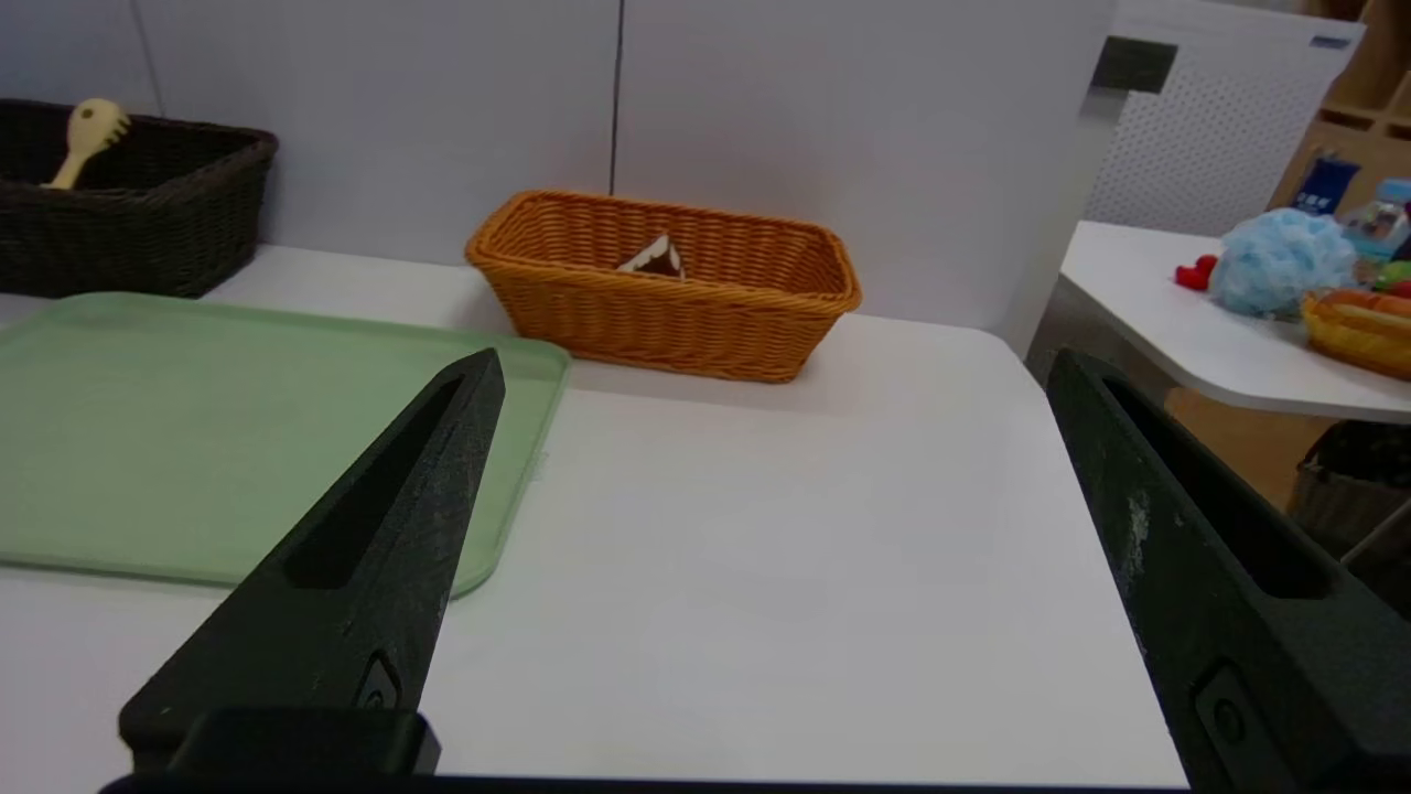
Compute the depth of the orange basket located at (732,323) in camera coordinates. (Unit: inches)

Roughly 20.6 in.

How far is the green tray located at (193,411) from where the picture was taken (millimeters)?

About 440 mm from the camera.

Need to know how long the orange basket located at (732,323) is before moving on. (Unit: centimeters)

Maybe 26.6 cm.

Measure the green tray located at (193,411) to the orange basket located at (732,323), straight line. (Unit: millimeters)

Somewhere around 353 mm.

